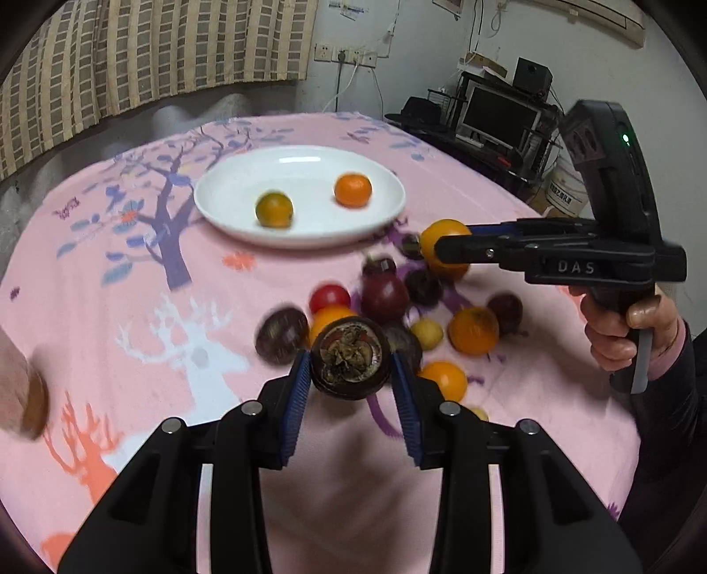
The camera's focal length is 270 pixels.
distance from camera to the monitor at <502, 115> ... 107.8 cm
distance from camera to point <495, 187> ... 45.1 cm
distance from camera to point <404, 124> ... 113.0 cm
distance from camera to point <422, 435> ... 6.5 cm
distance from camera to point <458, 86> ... 117.3 cm
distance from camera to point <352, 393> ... 10.7 cm
